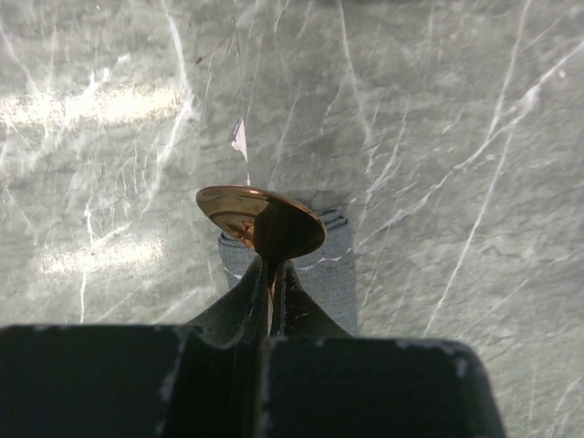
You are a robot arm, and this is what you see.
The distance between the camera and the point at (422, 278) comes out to 312 millimetres.
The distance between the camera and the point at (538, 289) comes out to 347 millimetres.
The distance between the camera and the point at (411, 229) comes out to 294 millimetres.
